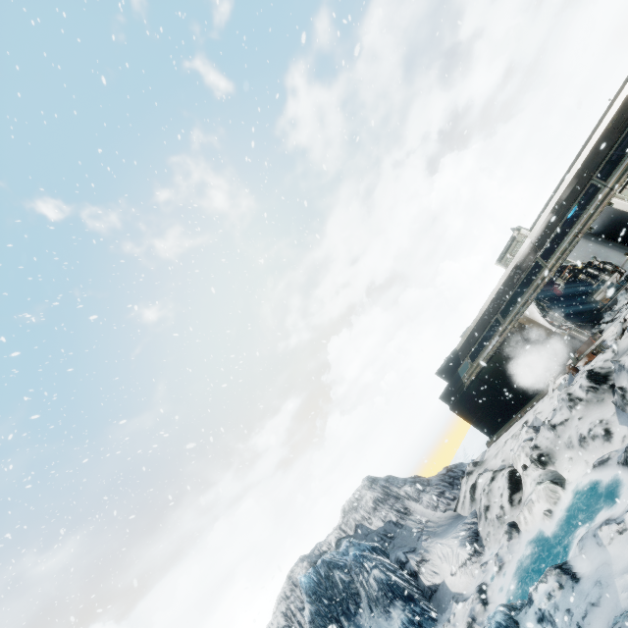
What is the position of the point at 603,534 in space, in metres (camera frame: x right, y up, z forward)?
(7.01, -5.32, 7.59)

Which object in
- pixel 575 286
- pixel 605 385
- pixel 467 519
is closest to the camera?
pixel 605 385

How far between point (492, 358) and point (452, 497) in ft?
27.7

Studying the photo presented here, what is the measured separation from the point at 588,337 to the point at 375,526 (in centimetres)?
1576

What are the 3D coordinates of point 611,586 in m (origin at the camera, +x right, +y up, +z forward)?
(6.22, -5.69, 6.56)

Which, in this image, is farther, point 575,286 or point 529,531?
point 575,286

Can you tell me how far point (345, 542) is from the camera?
19.1m

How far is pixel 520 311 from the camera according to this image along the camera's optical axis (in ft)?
51.0

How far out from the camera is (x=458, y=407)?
66.2 feet

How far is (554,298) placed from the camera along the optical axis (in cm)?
2255

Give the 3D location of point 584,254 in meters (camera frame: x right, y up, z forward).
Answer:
(10.54, 2.31, 12.24)

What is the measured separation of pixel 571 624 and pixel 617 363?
7.74m

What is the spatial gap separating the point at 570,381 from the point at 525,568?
747cm

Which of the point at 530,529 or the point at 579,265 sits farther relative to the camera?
the point at 579,265

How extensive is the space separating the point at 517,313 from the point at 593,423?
6501 millimetres

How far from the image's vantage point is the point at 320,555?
2098cm

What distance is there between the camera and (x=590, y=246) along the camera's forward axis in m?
12.2

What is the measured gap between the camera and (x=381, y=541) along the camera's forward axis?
18.2 metres

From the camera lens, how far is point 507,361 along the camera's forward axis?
54.7ft

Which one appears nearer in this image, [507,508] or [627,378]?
[627,378]

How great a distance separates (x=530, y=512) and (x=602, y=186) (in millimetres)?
12351

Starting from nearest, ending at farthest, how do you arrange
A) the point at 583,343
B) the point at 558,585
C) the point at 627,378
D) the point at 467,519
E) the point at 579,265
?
the point at 558,585 → the point at 627,378 → the point at 583,343 → the point at 467,519 → the point at 579,265

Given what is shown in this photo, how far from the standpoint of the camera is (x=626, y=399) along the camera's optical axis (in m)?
9.66
